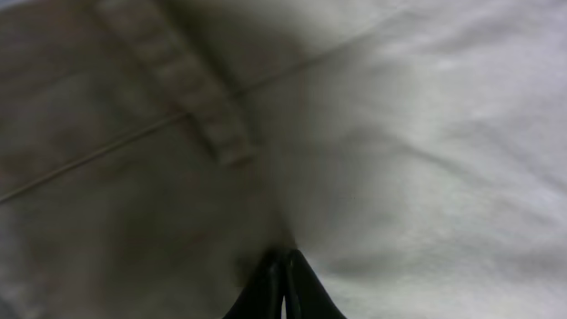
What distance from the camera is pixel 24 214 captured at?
84 millimetres

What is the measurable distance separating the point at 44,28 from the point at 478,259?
6.32 inches

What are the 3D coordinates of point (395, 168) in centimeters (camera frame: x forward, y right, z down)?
(10.1, 3.8, 0.3)

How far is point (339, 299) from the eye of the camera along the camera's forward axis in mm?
104

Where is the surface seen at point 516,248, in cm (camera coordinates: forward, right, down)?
(11.5, 9.1, 3.5)

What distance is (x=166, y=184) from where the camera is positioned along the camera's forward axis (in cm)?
8.9

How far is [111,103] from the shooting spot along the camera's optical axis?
83 mm

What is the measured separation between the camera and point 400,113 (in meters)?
0.099

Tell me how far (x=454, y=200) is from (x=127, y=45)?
0.389ft

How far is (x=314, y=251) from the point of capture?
0.100 meters

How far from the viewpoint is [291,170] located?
95 mm

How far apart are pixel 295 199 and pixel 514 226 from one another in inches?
3.50

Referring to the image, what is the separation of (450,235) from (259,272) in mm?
76

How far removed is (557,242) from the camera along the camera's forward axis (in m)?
0.118

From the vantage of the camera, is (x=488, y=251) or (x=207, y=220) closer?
(x=207, y=220)

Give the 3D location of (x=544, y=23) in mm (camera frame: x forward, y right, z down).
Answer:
(104, 93, -48)

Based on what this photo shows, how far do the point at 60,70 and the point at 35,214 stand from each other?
1.65 inches

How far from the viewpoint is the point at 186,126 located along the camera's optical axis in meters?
0.088

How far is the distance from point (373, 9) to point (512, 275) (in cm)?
11.5

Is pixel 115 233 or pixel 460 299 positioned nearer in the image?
pixel 115 233

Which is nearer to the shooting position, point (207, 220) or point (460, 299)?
point (207, 220)
